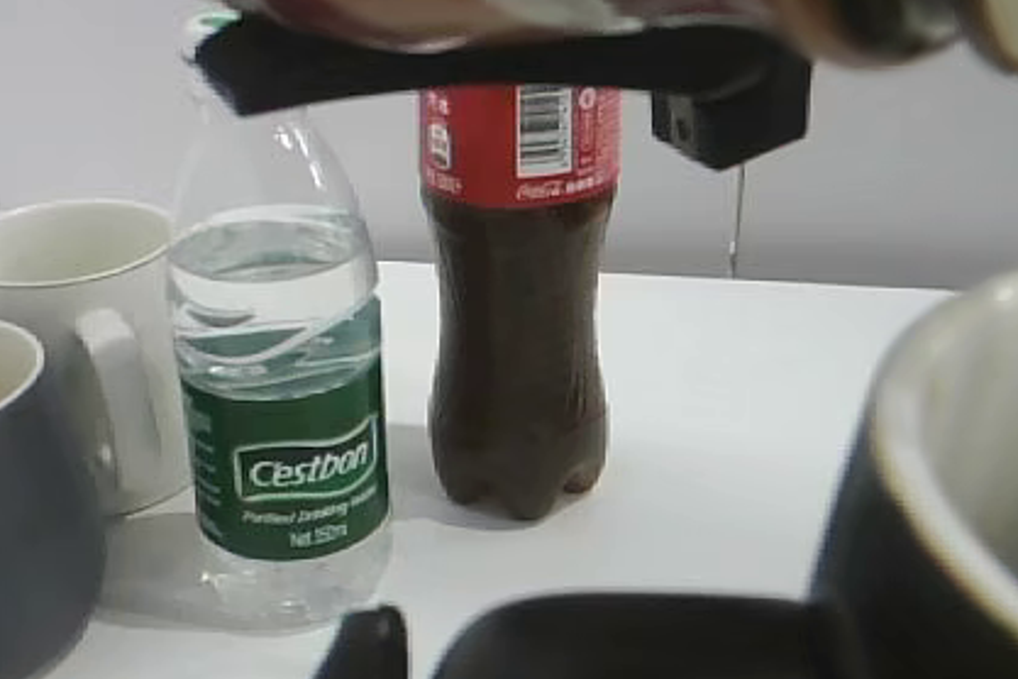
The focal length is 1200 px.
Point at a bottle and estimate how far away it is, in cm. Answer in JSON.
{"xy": [274, 306], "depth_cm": 31.6}
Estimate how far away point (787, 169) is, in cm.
58.9
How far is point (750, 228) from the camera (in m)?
0.607
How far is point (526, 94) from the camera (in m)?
0.350
